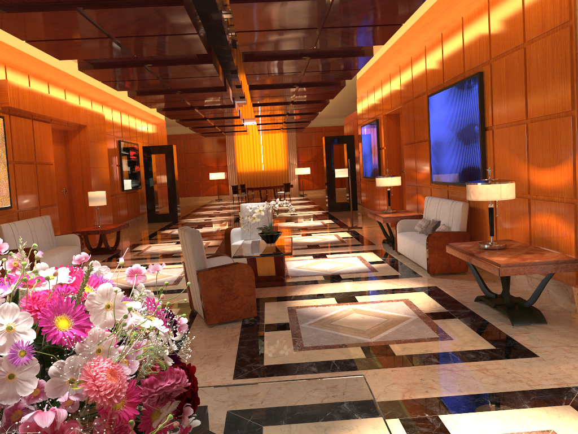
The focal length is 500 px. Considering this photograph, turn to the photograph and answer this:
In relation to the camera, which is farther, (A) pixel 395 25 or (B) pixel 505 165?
(A) pixel 395 25

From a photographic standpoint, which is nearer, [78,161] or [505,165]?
[505,165]

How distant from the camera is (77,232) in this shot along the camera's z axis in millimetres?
9655

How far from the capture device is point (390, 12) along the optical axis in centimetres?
590

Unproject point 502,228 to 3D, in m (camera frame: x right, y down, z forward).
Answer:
(2.56, 0.38, 6.01)

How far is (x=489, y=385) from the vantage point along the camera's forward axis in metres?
3.33

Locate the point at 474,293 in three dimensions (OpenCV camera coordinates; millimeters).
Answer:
(2090, 1078, 5622)

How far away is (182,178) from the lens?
2773 cm

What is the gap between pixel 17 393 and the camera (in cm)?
79

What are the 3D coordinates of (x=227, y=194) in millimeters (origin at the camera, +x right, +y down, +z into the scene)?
(-3449, -128, 27912)

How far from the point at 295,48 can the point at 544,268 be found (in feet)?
15.5

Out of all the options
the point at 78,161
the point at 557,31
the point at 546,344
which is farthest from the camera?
the point at 78,161

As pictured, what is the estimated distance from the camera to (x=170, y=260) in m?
8.89

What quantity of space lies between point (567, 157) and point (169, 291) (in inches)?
191

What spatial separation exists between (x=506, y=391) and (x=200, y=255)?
2.89m

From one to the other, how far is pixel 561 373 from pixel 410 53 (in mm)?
7090

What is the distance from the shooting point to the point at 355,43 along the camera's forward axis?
7.31 metres

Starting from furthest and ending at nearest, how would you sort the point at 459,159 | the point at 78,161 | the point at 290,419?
the point at 78,161 → the point at 459,159 → the point at 290,419

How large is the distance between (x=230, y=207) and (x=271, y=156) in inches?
286

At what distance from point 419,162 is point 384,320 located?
486cm

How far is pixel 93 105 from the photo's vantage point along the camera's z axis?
12.2 metres

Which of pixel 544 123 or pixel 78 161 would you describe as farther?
pixel 78 161

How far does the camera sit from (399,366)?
3715 mm
